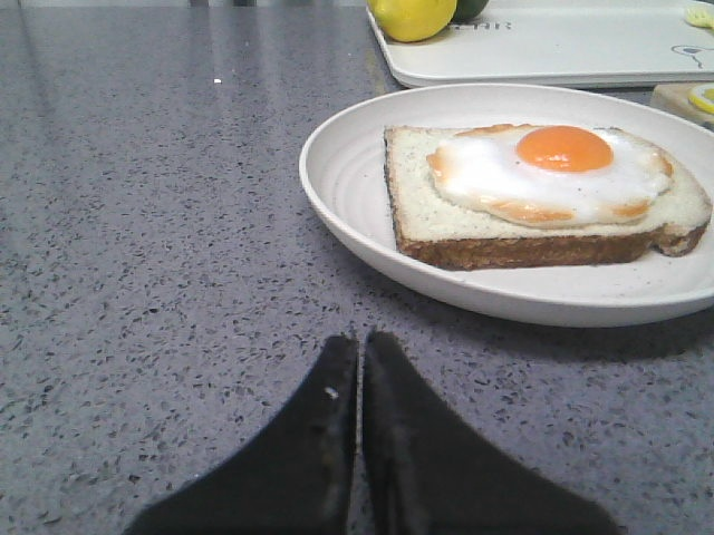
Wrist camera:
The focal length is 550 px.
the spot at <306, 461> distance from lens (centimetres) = 6.9
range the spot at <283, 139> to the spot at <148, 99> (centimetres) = 12.2
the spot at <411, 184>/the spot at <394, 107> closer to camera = spot at <411, 184>
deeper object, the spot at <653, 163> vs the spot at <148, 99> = spot at <148, 99>
